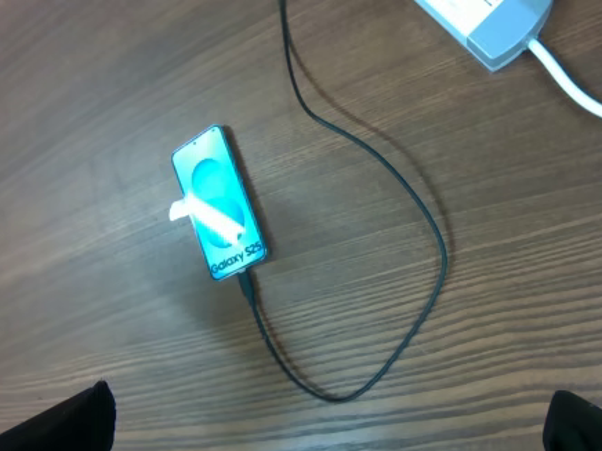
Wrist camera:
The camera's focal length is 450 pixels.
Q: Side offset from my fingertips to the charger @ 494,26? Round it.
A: Right 0.12 meters
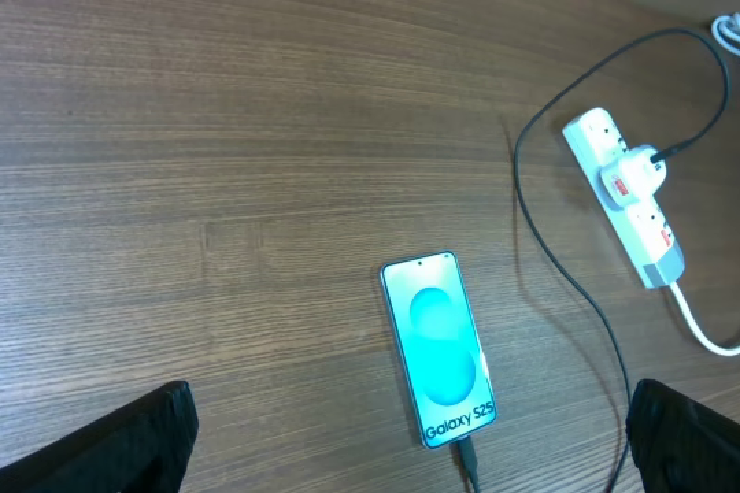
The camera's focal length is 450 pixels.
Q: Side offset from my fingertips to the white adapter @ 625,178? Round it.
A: Right 0.21 meters
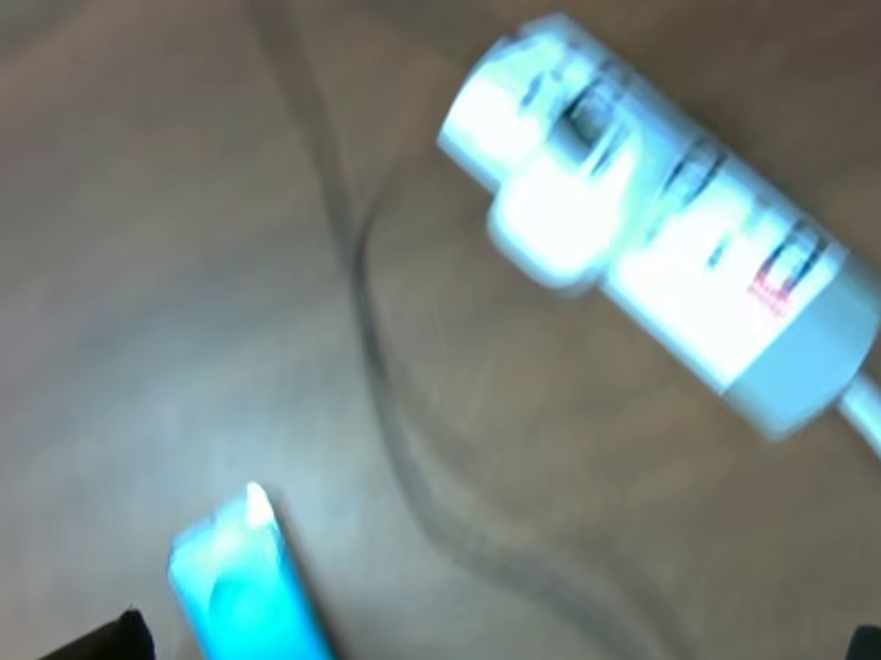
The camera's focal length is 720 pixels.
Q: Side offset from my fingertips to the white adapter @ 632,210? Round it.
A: Right 0.05 meters
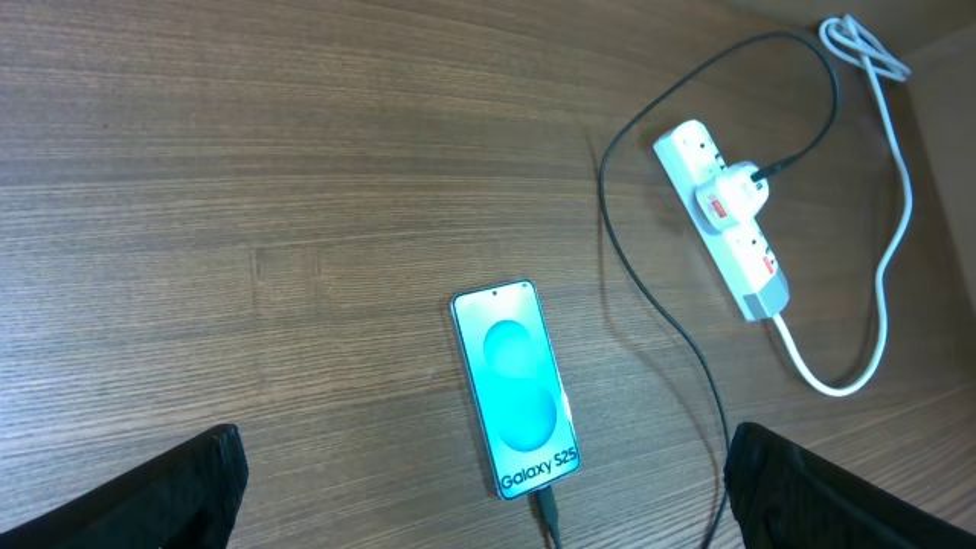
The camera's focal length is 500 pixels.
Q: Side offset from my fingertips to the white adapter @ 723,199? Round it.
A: Right 0.21 meters
